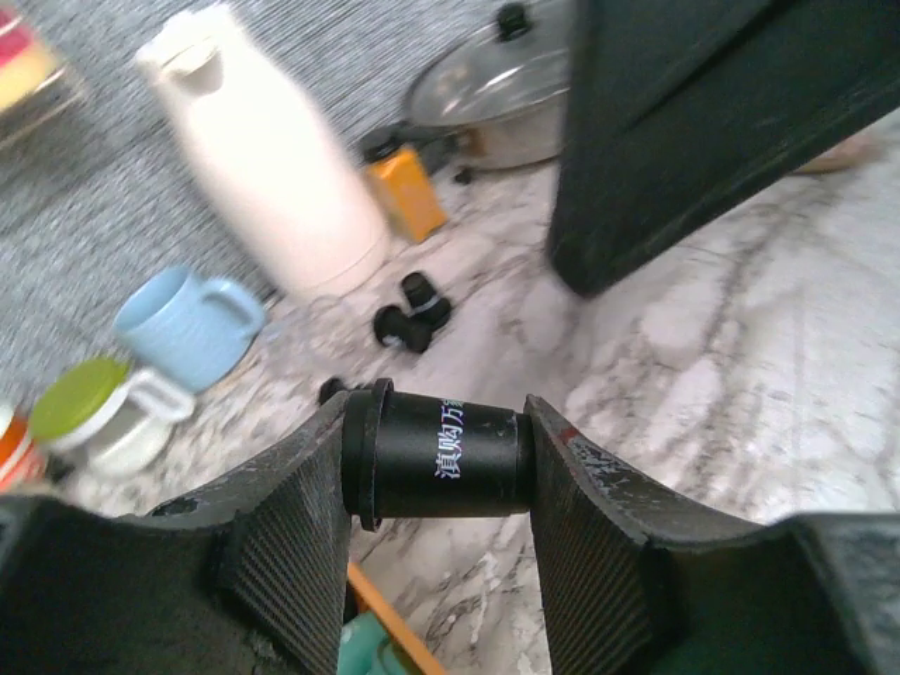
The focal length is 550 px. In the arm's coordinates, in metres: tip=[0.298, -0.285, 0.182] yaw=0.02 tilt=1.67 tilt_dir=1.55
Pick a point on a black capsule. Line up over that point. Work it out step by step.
Black capsule: pixel (443, 454)
Spot straight below the gripper: (577, 623)
Offset right in the picture ≈ 0.009 m, after correcting for the viewing angle (in raw pixels, the point is left of the landing spot)
Offset up in the picture ≈ -0.026 m, after correcting for the viewing angle (in raw pixels, the point is above the landing spot)
Picture right, in the arm's axes = (cos(yaw), sin(yaw)) = (cos(0.02), sin(0.02)) = (1.000, 0.020)
Picture up, in the arm's axes = (-sin(yaw), cos(yaw)) = (-0.020, 1.000)
Move = offset right × picture right + offset up × picture up = 0.009 × (1.000, 0.020) + (-0.026) × (-0.020, 1.000) = (0.010, -0.026) m
Target = tip + move = (0.298, -0.285) + (0.010, -0.026) = (0.308, -0.311) m
Distance to move = √(0.010² + (-0.026)²) = 0.028 m
Lined up before moving (within 0.02 m)? 0.028 ≥ 0.02, so no
